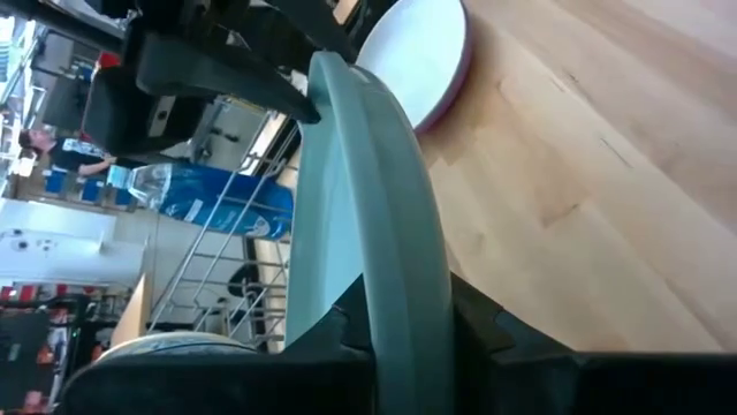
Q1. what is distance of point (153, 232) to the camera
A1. About 4747 mm.

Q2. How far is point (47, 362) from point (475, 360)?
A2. Best guess: 3228 mm.

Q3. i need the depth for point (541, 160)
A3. Somewhere near 326 mm.

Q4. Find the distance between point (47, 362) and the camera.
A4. Point (47, 362) sits about 2350 mm away.

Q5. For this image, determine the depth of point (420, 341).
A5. 66 mm from the camera.

